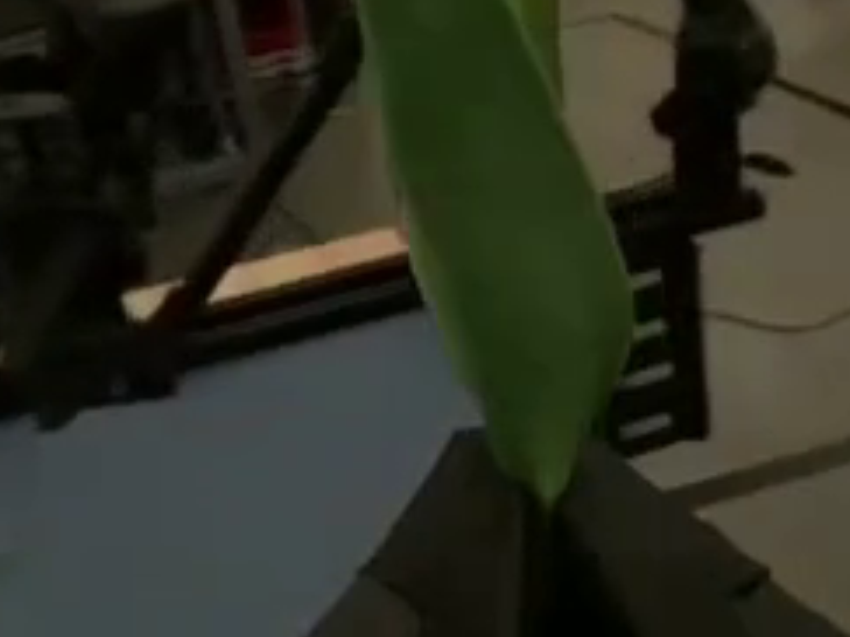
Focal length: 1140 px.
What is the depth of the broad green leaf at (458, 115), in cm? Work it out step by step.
Physical size ≈ 1.4 cm
Edge pixels: (385, 145), (545, 81)
Apparent size = √((545 - 385)² + (145 - 81)²) = 172 px
Distance from the camera = focal length × physical size / apparent size = 1140 × 1.4 / 172 = 9.3 cm
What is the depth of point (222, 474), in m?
0.73
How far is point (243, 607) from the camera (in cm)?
60.4
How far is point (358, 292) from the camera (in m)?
0.92
